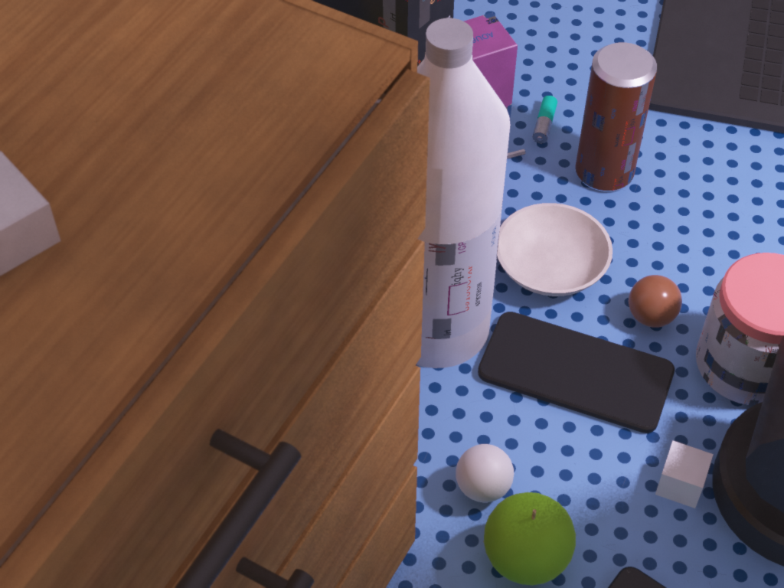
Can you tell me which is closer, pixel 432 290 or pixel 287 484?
pixel 287 484

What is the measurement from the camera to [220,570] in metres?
0.50

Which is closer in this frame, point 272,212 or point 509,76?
point 272,212

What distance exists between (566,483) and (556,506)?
74 mm

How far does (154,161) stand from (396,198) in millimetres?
124

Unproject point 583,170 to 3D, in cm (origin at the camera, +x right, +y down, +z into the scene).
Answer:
(16.9, -10.9, 116.3)

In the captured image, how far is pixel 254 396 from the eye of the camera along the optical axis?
0.56 metres

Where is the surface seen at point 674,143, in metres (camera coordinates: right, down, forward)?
(0.260, -0.138, 1.210)

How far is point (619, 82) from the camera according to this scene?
1068 mm

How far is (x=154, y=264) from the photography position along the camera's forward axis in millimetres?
518

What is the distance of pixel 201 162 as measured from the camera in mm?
552

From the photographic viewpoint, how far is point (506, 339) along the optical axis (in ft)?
3.49

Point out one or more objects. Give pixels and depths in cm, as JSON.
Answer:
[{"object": "bottle", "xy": [460, 197], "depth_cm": 89.6}, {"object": "can", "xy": [615, 115], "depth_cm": 109.5}]

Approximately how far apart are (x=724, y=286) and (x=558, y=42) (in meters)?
0.40

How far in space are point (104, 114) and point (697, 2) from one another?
34.79 inches

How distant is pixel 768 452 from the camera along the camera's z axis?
2.860ft

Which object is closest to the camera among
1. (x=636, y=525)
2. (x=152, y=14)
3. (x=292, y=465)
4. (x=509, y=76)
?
(x=292, y=465)

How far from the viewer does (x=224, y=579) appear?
0.62 m
